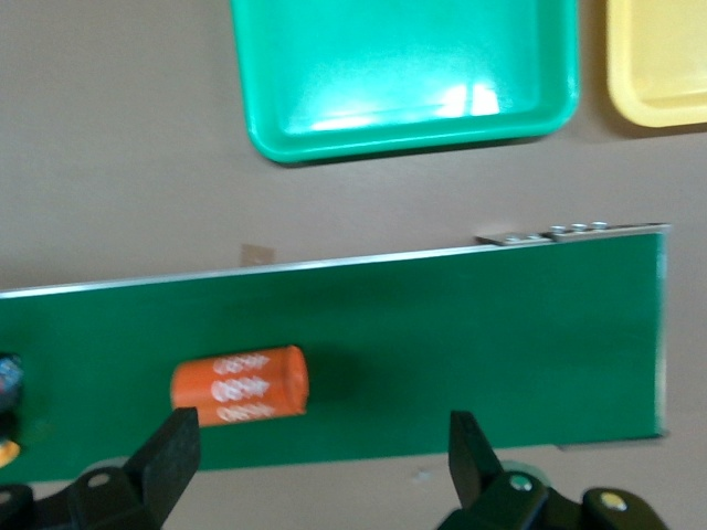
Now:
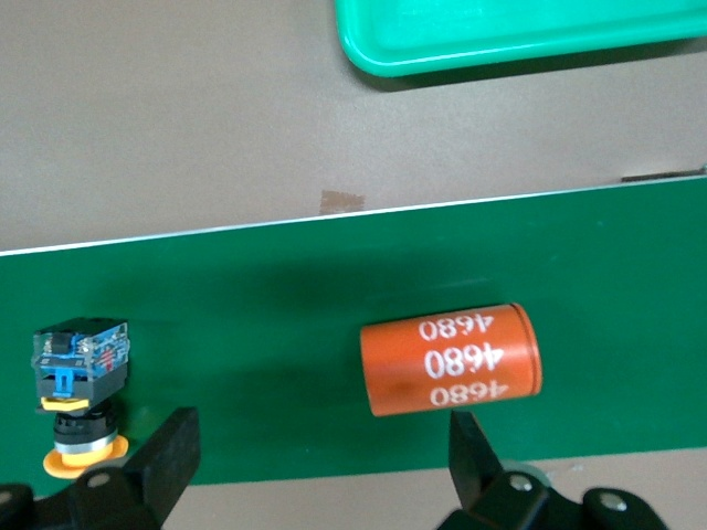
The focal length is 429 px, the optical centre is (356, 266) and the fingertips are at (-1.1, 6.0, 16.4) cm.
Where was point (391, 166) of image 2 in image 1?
[295, 226]
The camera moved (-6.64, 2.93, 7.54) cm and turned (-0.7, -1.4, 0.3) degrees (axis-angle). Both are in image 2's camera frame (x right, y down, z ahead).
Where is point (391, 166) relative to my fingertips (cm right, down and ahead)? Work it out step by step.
In image 1: (295, 226)
Lens distortion: small
Corrected for the turn = (295, 226) rotated by (0.7, 1.4, -0.3) degrees = (305, 221)
Disparity in x = 305 - 391 = -86 px
Pixels from centre = 305 - 356 = -51 px
Depth = (focal length · move right - pixels from centre · move ahead) / disparity = (429 · (-6.64) - (-51) · 7.54) / (-86) = (-2848.56 - (-384.54)) / (-86) = -2464.02 / (-86) = 28.7 cm
Right of the camera = (x - centre x) · depth / focal length = (391 - 356) · 28.7 / 429 = 2.3 cm
Down from the camera = (y - centre y) · depth / focal length = (166 - 266) · 28.7 / 429 = -6.7 cm
Offset = (right, down, depth) - fingertips = (2.3, -6.7, 28.7) - (-1.1, 6.0, 16.4) = (3.4, -12.7, 12.3) cm
If I closed now, would that point be between the fingertips? no
